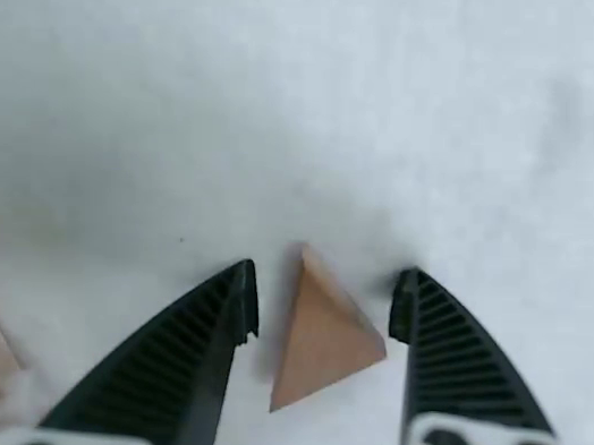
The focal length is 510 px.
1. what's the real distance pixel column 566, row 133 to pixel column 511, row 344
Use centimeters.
They're about 5 cm apart.
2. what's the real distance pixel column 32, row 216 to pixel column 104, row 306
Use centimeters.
They're about 3 cm apart.
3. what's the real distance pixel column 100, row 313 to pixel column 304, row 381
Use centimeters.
They're about 5 cm apart.
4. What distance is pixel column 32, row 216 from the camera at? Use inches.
That's 5 in.
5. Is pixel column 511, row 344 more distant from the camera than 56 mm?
Yes.
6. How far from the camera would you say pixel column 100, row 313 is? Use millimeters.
Estimated at 130 mm.
